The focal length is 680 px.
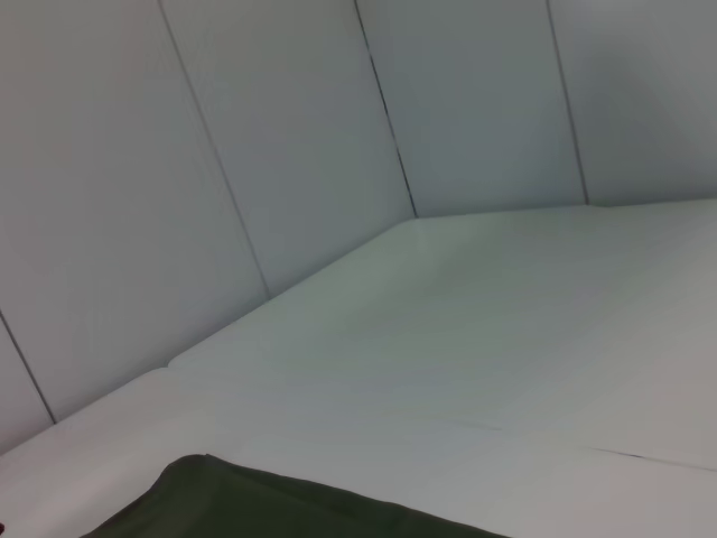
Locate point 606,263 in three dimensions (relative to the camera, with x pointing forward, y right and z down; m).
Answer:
(0.841, 0.298, -0.009)

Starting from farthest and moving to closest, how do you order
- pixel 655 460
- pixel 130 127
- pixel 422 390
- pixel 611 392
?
pixel 130 127 → pixel 422 390 → pixel 611 392 → pixel 655 460

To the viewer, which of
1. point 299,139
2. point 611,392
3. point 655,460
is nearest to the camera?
point 655,460

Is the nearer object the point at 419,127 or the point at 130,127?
the point at 130,127

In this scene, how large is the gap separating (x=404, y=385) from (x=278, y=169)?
0.58 m

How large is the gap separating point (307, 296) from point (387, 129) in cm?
40.4

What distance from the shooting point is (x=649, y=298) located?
71.8 centimetres

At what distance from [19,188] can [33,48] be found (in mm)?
184

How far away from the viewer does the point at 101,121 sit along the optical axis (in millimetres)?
962

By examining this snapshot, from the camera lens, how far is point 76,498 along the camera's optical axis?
0.70m

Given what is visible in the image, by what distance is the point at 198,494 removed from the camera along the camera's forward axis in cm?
62.2

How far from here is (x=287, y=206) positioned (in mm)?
1184

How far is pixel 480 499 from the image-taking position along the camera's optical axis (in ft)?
1.62

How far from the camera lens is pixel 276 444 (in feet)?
2.20

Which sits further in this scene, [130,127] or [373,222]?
[373,222]

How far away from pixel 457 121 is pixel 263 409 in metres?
0.67

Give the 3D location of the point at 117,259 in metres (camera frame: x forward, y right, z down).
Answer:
(0.988, -0.358, -0.017)

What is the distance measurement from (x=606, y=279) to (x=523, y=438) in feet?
1.04

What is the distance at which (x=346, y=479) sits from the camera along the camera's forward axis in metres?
0.57

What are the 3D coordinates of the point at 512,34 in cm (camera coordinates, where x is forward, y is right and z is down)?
(104.7, 22.6, -36.3)

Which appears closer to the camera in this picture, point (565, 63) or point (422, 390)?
point (422, 390)

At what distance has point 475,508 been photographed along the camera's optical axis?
486 millimetres

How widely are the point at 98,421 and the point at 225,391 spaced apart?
18.1cm
